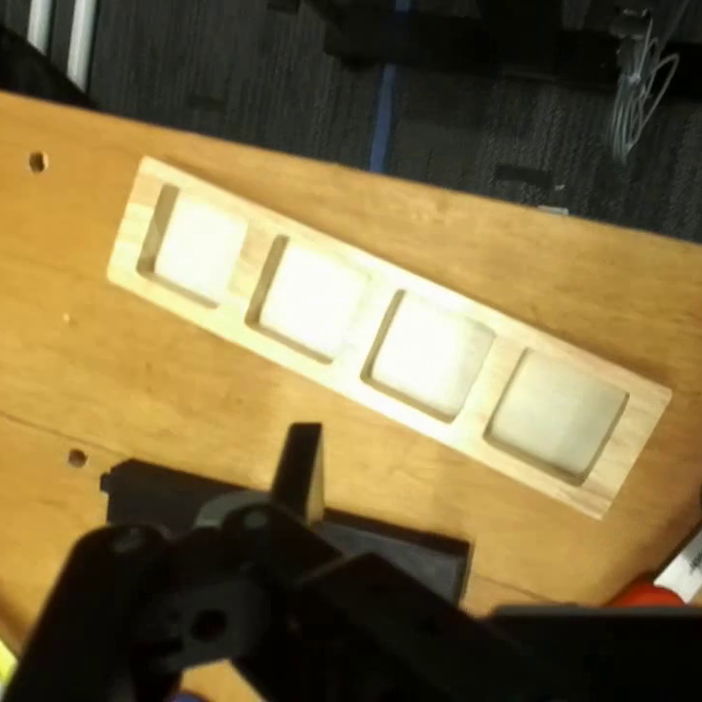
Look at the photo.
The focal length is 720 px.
[request] Where along the depth axis is the wooden four-compartment tray @ (473, 428), counting from the camera? Answer in cm.
[reply] Approximately 27.1 cm.
[request] Judging by the image, how wide do you think the wooden four-compartment tray @ (473, 428) is? Answer in cm.
[reply] Approximately 5.5 cm.
[request] What's your best estimate of how long the wooden four-compartment tray @ (473, 428) is? Answer in cm.
[reply] Approximately 22.2 cm.
